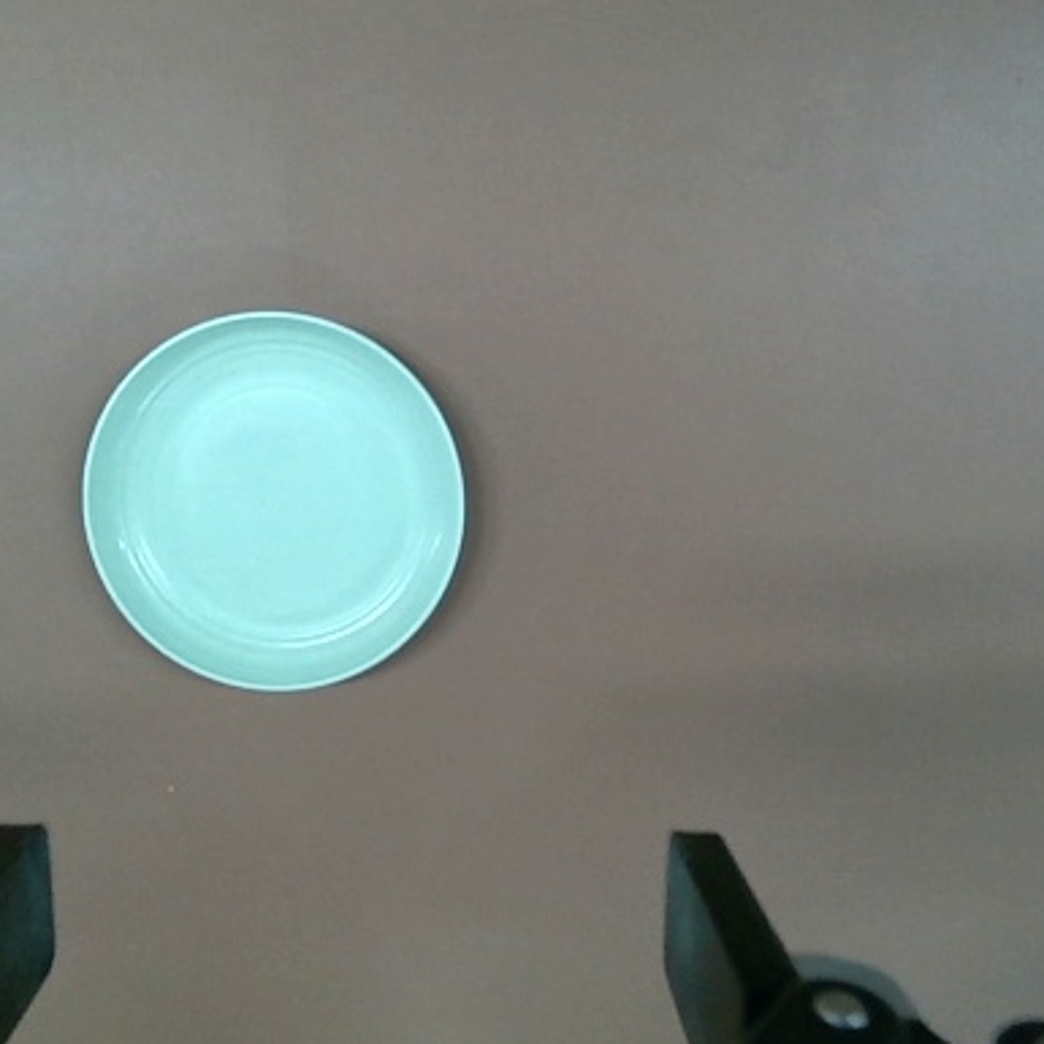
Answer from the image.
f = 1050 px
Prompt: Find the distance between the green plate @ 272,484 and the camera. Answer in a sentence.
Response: It's roughly 0.564 m from the lens.

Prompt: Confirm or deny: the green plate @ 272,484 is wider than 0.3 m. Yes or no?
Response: no

